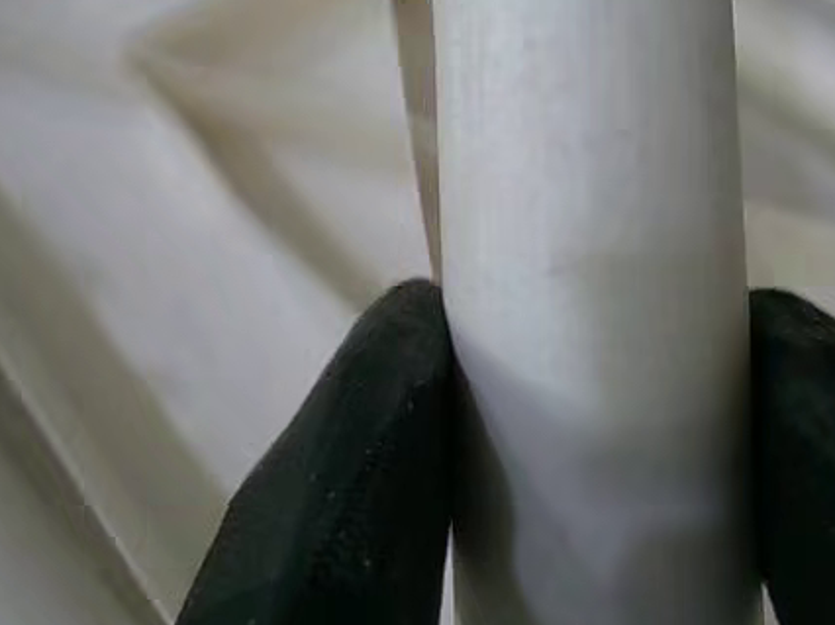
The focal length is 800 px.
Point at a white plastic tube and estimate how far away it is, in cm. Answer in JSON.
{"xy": [590, 189], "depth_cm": 7.3}
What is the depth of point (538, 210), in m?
0.074
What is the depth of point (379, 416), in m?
0.066
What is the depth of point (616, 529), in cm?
7.3
